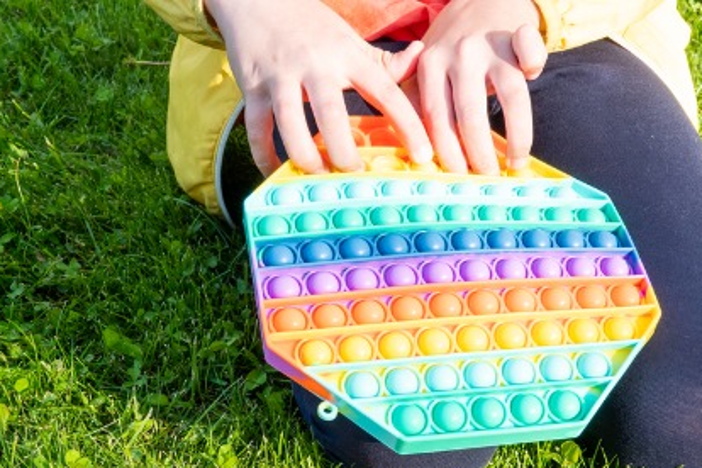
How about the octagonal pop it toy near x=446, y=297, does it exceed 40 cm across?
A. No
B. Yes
A
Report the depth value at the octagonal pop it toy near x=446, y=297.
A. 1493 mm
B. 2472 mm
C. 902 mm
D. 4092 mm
C
